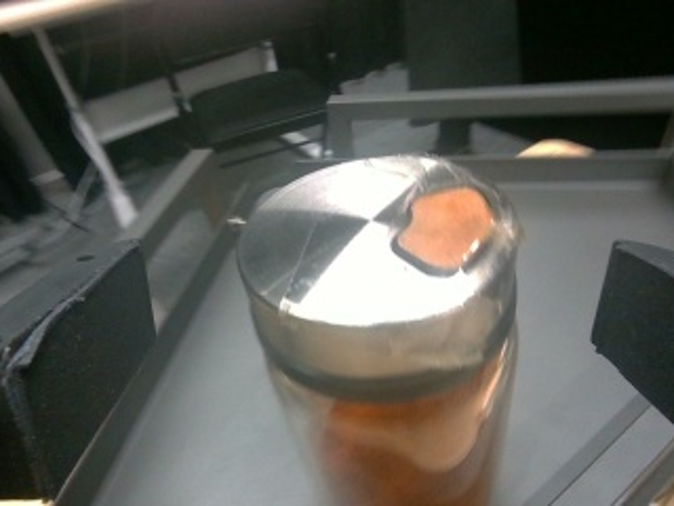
Between the grey metal tray at (603, 211) and the spot at pixel (150, 469), the nearer to the camera turns out to be the spot at pixel (150, 469).
The spot at pixel (148, 167) sits deeper in the scene than the spot at pixel (611, 397), by 173.6cm.
Out of the spot at pixel (97, 213) and the spot at pixel (601, 182), the one further from the camera is the spot at pixel (97, 213).
The spot at pixel (186, 34) sits 168.9cm from the camera.
